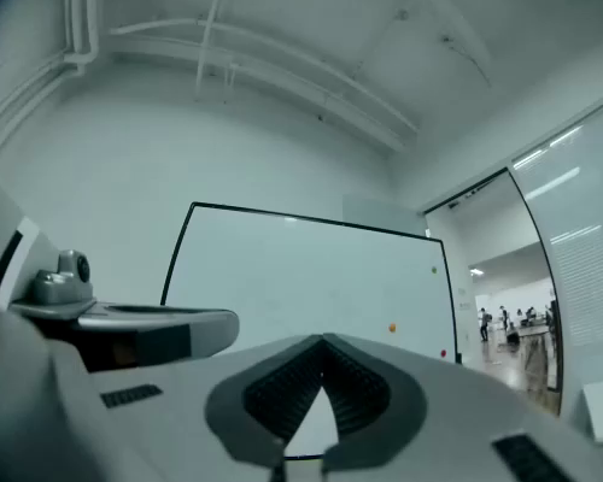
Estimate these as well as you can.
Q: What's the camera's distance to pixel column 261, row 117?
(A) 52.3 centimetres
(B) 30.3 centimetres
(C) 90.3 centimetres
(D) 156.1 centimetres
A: D
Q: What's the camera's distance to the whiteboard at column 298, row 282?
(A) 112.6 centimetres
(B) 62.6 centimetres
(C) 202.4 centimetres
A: B
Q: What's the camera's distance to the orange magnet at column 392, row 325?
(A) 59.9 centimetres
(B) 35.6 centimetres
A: A
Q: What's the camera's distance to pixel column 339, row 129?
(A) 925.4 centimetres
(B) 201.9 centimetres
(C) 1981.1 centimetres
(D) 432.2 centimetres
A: B
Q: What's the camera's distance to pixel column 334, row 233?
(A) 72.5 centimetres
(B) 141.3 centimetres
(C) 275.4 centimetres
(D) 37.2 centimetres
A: A
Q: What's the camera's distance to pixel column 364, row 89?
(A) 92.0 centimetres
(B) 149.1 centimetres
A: B
